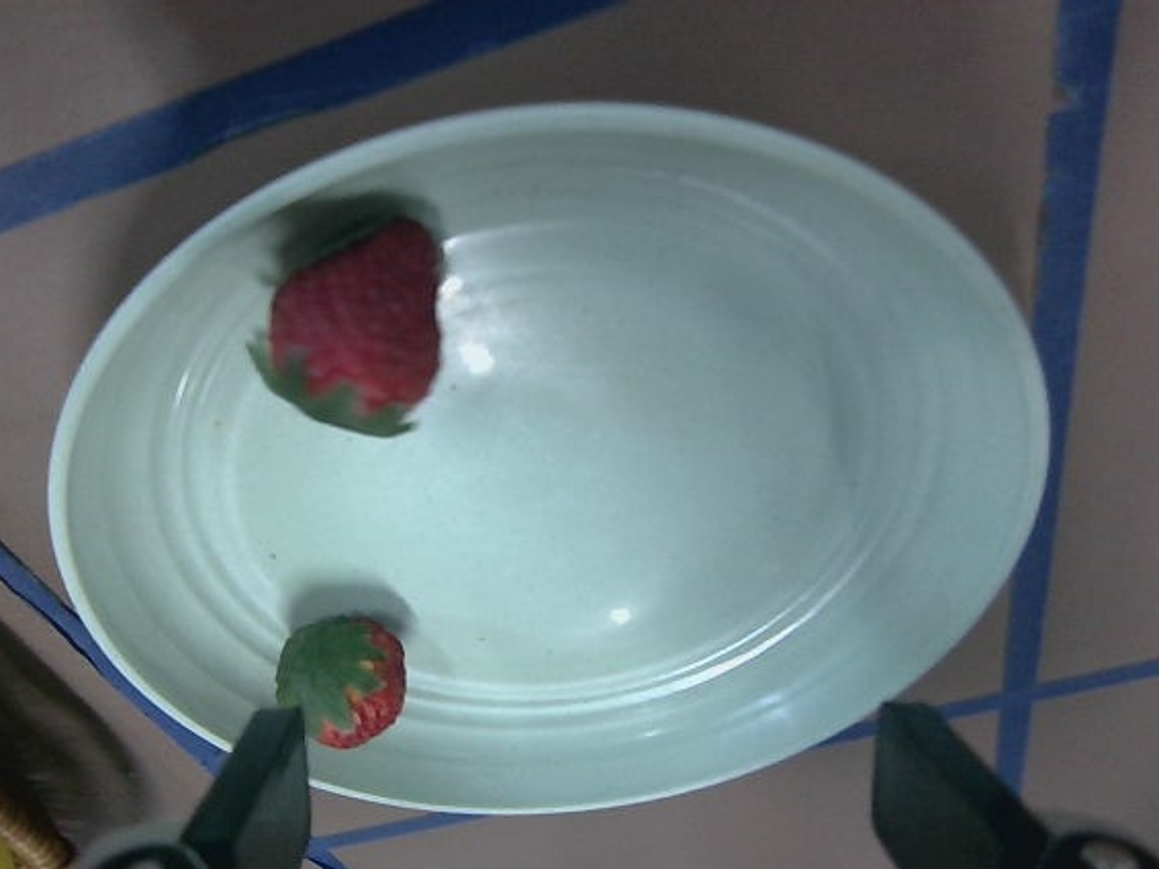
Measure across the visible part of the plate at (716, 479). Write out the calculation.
Physical span ≈ 18.3 cm
Edge pixels: (52, 459), (1045, 459)
Apparent span = 1045 - 52 = 993 px
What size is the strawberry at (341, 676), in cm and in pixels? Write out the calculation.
Physical span ≈ 3.0 cm
Edge pixels: (341, 616), (341, 747)
Apparent span = 747 - 616 = 131 px
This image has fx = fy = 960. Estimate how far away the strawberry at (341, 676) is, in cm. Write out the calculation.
Distance from the camera = focal length * physical span / apparent span = 960 * 3.0 / 131 = 22.0 cm
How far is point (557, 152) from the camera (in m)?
0.14
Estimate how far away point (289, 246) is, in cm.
15.2
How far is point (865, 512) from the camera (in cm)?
21.3
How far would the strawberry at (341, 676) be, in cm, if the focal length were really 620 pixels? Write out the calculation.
Distance from the camera = focal length * physical span / apparent span = 620 * 3.0 / 131 = 14.2 cm
